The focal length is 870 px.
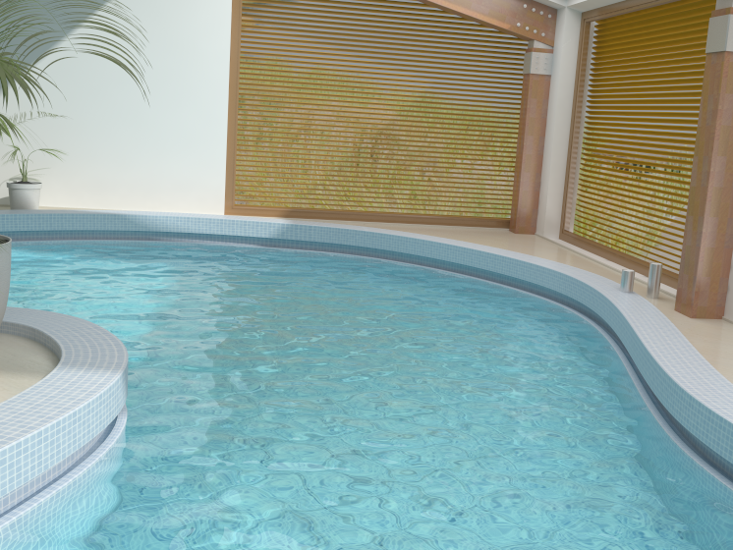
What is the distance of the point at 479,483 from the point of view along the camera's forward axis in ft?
14.1

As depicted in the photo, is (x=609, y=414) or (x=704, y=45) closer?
(x=609, y=414)

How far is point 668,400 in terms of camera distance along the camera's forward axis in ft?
17.0

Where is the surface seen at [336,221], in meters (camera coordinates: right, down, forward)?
(-0.41, -0.74, 12.04)

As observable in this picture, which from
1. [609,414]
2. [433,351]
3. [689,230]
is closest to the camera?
[609,414]

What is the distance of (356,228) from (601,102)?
3.60 m

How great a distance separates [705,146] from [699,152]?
11 cm

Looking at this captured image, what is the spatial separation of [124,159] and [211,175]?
1.14 m

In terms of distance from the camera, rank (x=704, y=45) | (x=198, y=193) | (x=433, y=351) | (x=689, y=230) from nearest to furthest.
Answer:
(x=433, y=351) → (x=689, y=230) → (x=704, y=45) → (x=198, y=193)

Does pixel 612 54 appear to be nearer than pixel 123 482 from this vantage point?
No

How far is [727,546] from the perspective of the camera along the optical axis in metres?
3.79

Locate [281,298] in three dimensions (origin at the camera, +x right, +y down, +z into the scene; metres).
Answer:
(-0.80, 0.22, 8.24)

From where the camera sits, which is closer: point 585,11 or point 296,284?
point 296,284

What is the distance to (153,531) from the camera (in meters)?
3.65

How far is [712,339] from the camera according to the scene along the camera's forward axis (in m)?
6.54

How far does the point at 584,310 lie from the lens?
27.5 feet

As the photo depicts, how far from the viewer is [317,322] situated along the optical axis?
290 inches

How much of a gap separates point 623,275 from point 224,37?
249 inches

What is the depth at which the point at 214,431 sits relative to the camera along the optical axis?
4.79 metres

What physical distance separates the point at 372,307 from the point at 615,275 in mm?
2819

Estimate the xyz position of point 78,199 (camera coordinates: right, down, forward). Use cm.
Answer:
(-378, -99, 1156)

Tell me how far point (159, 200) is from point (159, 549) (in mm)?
8662

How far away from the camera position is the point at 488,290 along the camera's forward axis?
9.26 m
